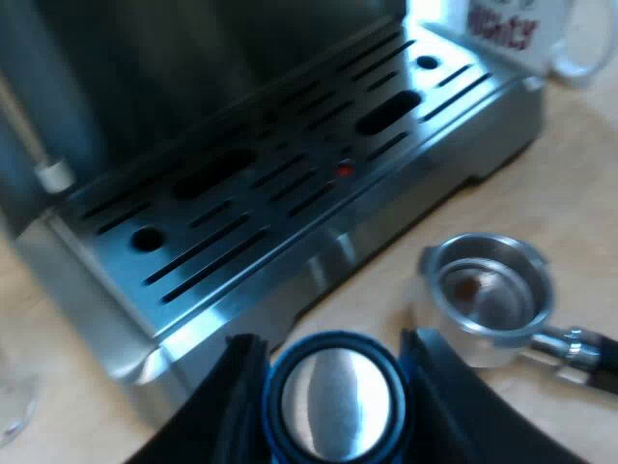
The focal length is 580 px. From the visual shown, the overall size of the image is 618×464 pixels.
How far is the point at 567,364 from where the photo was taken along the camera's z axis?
11.14 inches

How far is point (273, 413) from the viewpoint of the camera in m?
0.10

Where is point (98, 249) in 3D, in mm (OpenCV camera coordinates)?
(-113, 2, 307)

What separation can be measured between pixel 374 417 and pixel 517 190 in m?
0.34

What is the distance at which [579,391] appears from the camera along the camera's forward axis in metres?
0.30

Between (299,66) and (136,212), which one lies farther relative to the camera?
(299,66)

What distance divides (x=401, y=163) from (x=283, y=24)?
0.12 m

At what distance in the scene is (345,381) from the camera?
9.8 centimetres

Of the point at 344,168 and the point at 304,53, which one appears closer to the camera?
the point at 344,168

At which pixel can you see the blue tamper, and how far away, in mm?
(333, 401), 97 mm

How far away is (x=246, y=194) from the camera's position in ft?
1.08

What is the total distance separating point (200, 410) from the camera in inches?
3.42

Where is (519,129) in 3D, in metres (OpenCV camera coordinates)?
(0.135, -0.078, 0.391)

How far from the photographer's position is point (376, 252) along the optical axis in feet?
1.22

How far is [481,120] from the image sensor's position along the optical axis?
365 mm

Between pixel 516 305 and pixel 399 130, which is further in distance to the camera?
pixel 399 130

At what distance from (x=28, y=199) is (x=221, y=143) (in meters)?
0.11

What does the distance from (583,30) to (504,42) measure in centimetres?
12.7

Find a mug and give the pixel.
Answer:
[512, 29]
